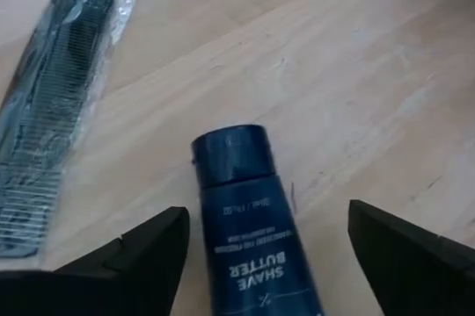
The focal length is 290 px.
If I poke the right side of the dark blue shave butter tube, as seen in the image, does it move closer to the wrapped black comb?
Yes.
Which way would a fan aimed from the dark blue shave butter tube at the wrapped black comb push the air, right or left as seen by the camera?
Left.
